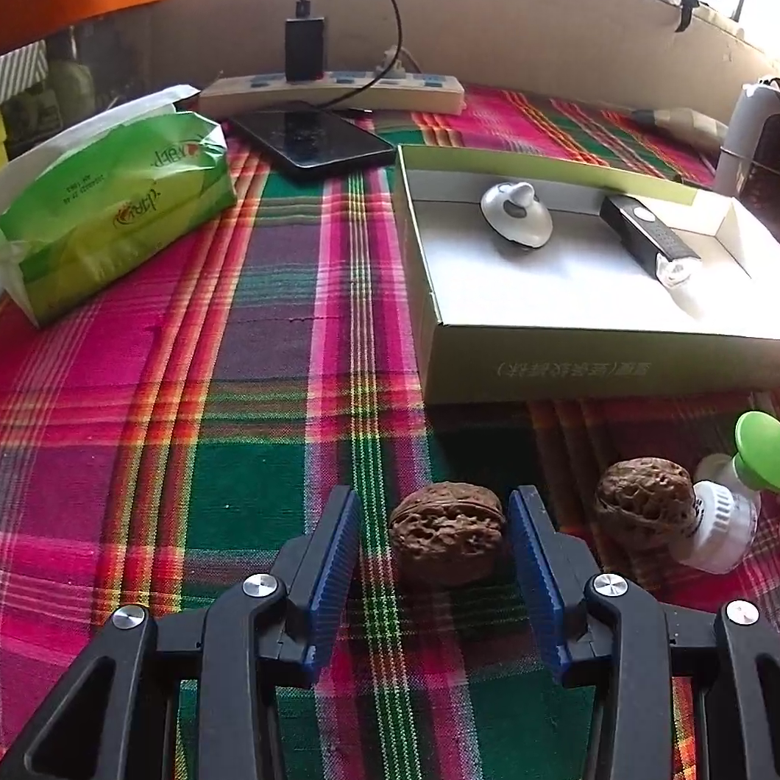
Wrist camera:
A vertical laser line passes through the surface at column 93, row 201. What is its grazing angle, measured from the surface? Around 71°
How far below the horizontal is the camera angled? Around 51°
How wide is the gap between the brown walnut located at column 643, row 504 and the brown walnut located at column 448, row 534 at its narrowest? Around 3.1 cm
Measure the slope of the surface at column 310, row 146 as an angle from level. Around 1°
